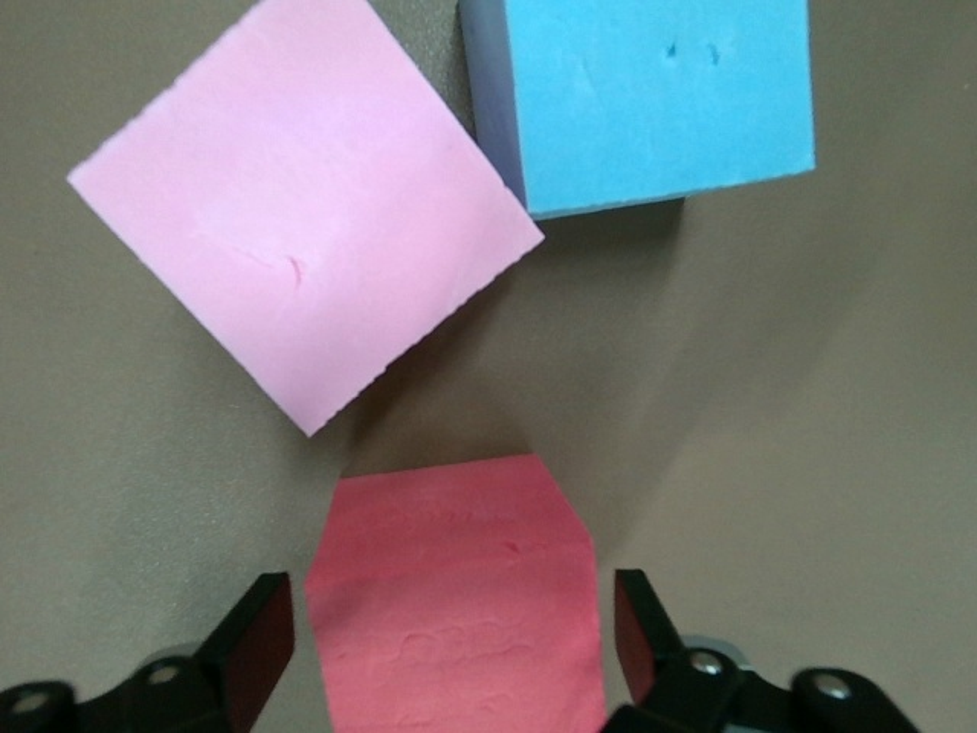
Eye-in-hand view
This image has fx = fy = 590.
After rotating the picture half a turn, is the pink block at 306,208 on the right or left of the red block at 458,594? right
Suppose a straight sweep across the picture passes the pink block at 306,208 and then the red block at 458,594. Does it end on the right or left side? right
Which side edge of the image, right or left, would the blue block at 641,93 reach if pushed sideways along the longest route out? left
